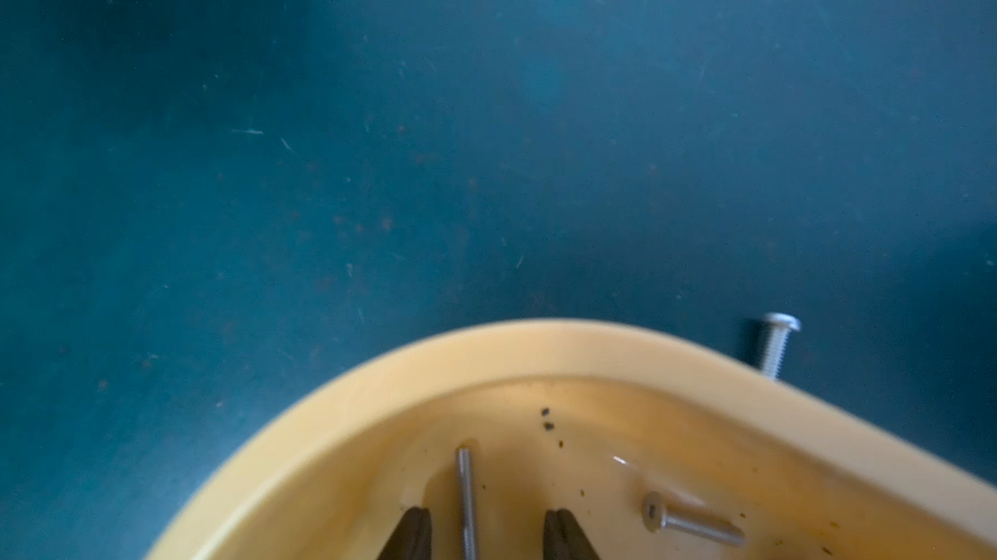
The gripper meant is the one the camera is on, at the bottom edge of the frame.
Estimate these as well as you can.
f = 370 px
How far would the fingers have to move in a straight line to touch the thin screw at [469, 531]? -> 0.1 inches
